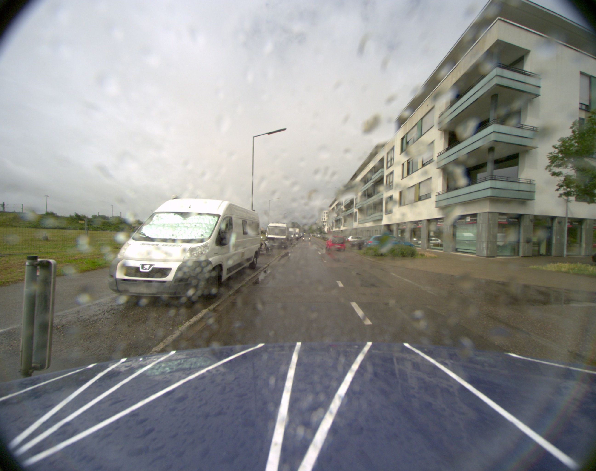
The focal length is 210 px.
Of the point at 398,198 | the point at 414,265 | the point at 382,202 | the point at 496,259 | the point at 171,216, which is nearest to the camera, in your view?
the point at 171,216

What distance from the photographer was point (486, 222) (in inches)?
562

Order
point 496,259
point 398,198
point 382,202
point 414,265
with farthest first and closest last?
point 382,202
point 398,198
point 496,259
point 414,265

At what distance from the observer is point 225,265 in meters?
5.37

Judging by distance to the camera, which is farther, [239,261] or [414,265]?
[414,265]

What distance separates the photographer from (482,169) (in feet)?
61.6

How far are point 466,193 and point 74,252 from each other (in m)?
25.8

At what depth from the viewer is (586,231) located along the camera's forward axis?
16.5 metres

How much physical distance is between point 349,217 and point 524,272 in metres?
57.6

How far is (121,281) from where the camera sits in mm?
4067

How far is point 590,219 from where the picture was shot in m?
16.5

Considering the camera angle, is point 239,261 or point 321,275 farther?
point 321,275

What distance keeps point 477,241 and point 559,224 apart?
6.89m

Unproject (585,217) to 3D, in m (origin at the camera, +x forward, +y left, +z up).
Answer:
(16.40, -22.47, 1.60)

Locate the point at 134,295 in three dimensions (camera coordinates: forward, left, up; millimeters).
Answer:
(3913, 3083, -1084)

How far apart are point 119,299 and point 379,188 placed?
4191 centimetres

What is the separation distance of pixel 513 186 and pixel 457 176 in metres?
6.25

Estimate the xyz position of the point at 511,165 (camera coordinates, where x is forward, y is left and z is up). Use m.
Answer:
(17.34, -17.62, 6.03)

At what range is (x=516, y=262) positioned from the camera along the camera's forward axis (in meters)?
12.7

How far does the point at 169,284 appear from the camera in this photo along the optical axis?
3.86 metres

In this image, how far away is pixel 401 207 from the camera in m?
27.4

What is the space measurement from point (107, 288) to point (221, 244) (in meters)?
2.20

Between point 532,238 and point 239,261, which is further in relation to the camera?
point 532,238
